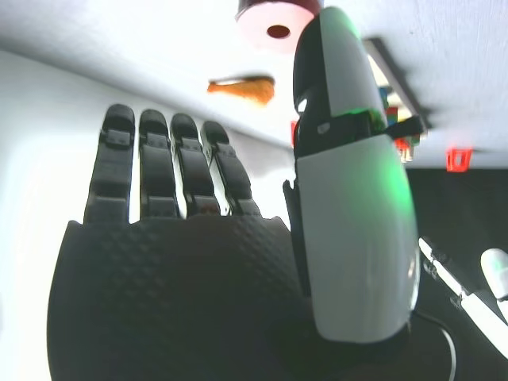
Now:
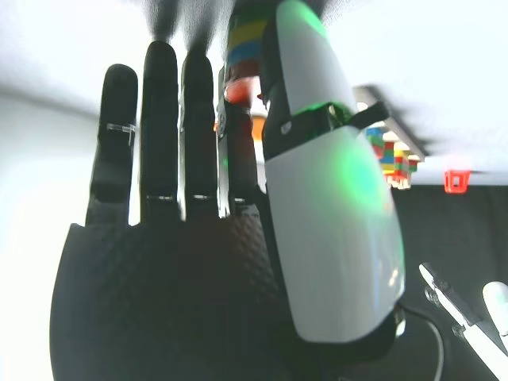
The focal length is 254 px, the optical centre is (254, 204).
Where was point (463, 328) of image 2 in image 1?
[460, 298]
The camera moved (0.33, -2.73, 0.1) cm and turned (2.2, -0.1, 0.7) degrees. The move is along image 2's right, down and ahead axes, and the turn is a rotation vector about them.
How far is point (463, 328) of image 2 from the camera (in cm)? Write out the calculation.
Same point in image 1: (460, 298)
Lens distortion: too large to triangulate
Estimated depth ≈ 31.4 cm
